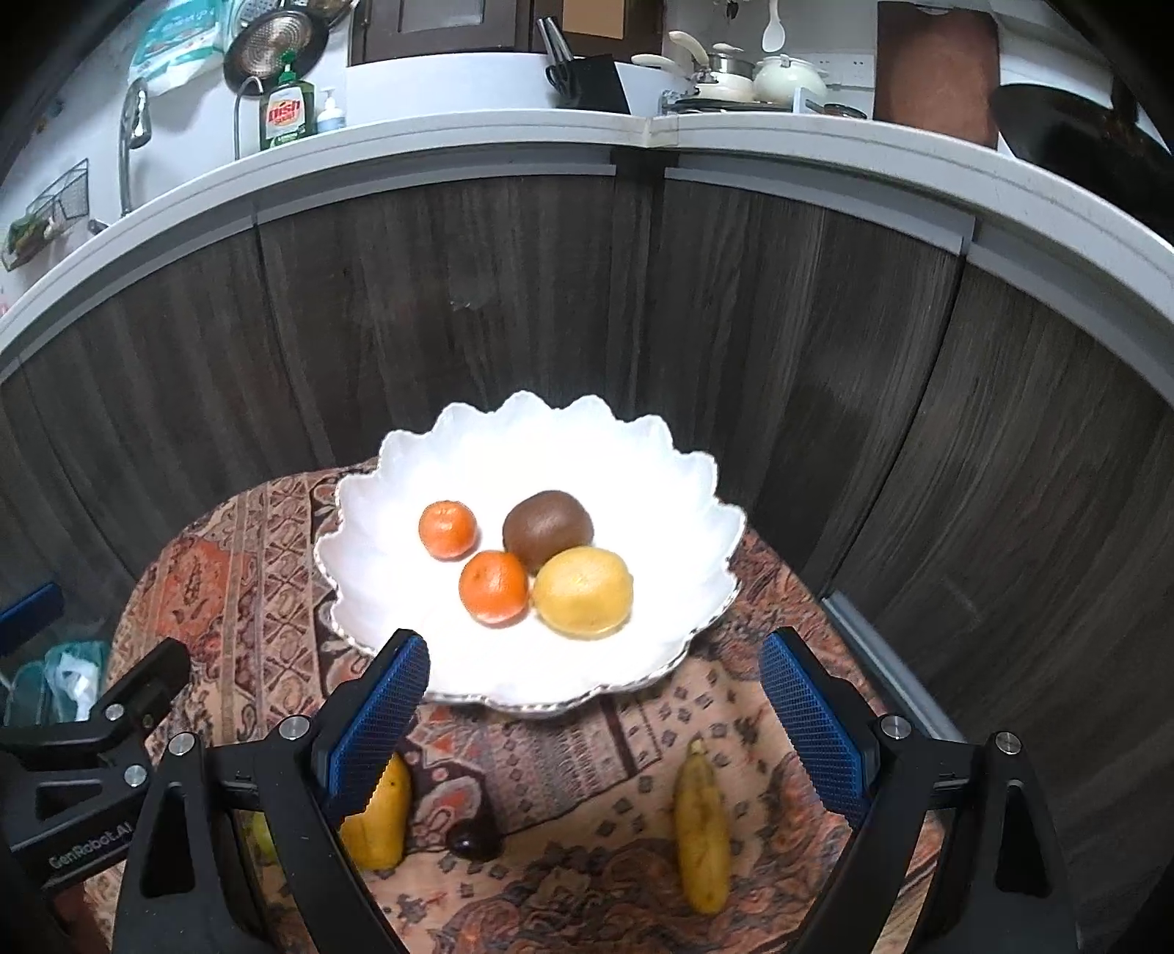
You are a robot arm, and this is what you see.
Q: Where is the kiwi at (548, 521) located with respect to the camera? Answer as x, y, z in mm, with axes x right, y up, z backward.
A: (-30, -11, -303)
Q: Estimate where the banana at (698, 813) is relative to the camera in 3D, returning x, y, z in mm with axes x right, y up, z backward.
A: (52, -153, -184)
